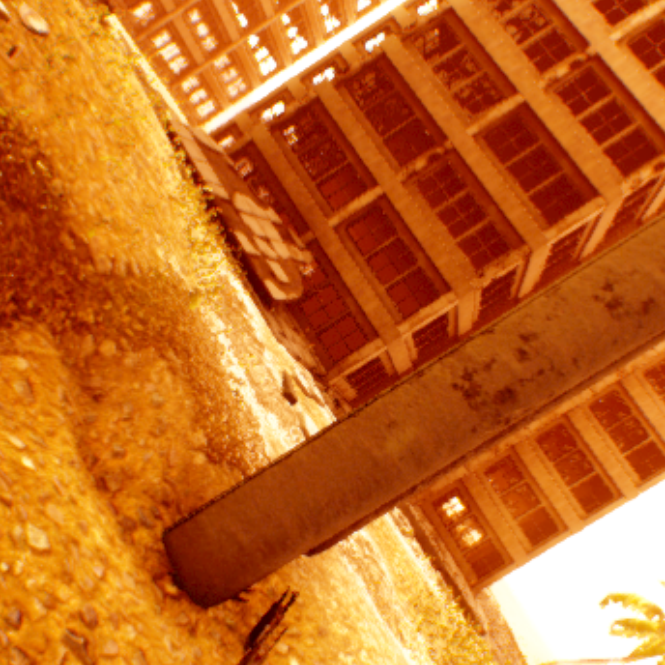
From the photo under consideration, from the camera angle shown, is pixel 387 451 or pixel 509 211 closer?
pixel 387 451

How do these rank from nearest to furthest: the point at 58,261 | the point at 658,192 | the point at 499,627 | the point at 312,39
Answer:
the point at 58,261 → the point at 658,192 → the point at 499,627 → the point at 312,39

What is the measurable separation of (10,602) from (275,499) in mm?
3285

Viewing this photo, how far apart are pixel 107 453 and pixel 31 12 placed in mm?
5797

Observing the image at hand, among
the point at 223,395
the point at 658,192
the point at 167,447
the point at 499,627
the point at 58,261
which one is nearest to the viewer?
the point at 58,261

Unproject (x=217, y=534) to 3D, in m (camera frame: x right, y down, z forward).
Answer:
(-1.46, 2.61, 7.65)

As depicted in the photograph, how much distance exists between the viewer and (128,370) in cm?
896

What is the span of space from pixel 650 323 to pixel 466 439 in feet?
8.62

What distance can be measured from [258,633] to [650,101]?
2240cm

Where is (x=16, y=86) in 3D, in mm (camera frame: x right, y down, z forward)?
(-3835, -2923, 8064)

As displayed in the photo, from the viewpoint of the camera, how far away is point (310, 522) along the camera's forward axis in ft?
24.7

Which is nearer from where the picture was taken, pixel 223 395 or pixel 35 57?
pixel 35 57

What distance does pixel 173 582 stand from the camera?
7.75 meters

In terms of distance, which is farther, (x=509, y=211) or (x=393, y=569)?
(x=509, y=211)

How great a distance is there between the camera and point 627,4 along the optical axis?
25725mm

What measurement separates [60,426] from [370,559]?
7.98 metres

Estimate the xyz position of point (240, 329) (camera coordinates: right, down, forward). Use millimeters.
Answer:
(-2160, 32, 14844)

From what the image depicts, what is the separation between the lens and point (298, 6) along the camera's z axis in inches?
1928

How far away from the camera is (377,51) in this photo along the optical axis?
2517 centimetres

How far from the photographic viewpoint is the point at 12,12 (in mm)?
8371

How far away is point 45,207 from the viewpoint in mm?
8266

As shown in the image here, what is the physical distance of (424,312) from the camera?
21993 millimetres

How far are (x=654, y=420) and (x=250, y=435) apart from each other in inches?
973
